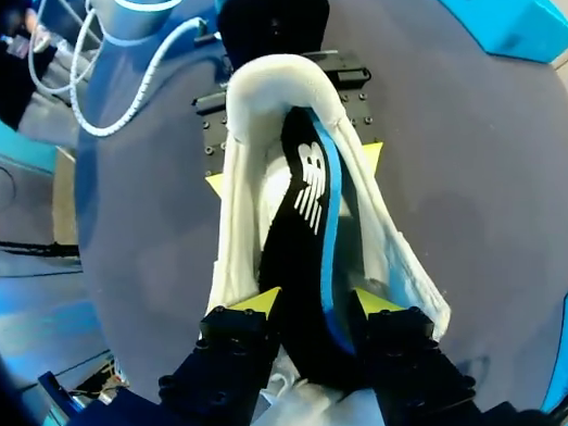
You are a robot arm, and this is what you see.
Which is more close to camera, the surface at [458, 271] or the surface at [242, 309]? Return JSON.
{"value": "surface at [242, 309]"}
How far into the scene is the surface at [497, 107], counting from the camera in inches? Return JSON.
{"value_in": 6.5}
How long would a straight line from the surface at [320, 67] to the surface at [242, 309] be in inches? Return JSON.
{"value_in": 6.1}
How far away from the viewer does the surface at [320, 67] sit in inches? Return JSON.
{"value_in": 5.4}
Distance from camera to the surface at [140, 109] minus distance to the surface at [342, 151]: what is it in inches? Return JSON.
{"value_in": 4.9}
